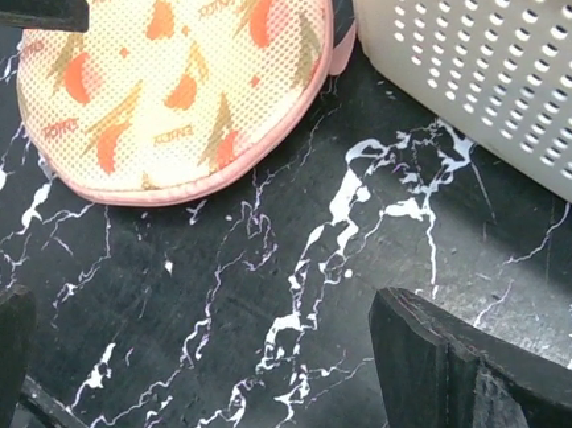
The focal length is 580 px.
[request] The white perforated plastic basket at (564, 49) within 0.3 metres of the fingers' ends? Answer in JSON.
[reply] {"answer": true}
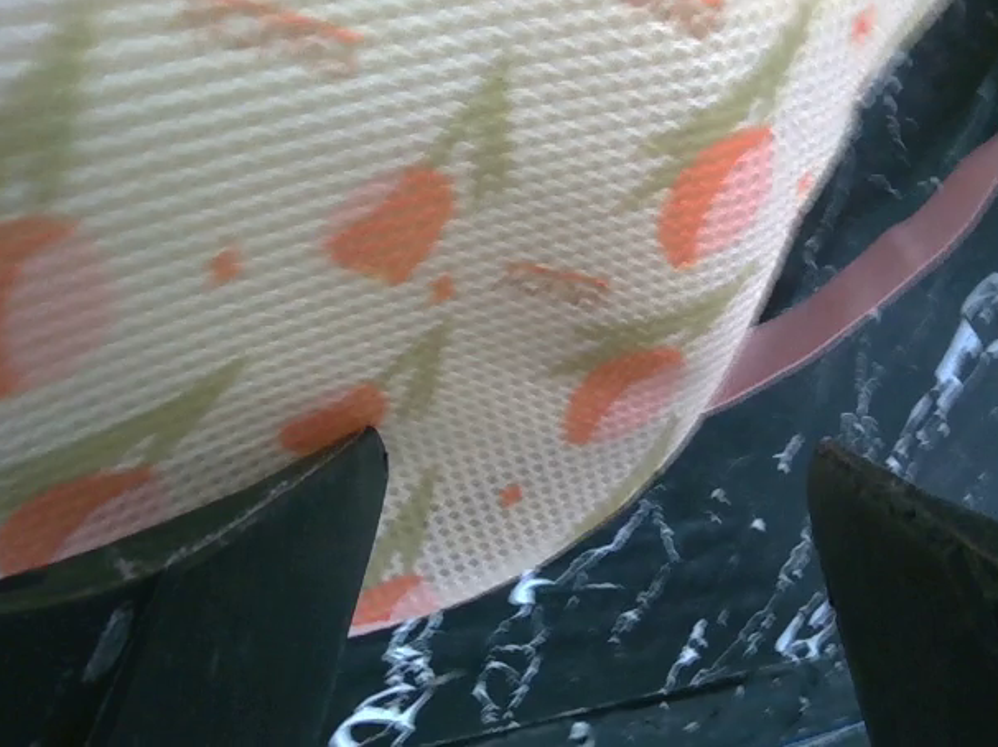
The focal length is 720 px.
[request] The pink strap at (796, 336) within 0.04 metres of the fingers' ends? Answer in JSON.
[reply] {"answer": false}
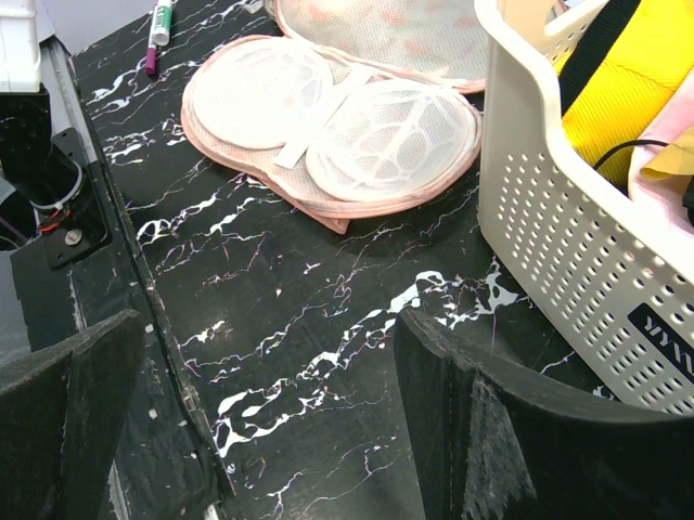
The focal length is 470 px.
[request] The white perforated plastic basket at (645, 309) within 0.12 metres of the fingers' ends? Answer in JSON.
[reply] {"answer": false}
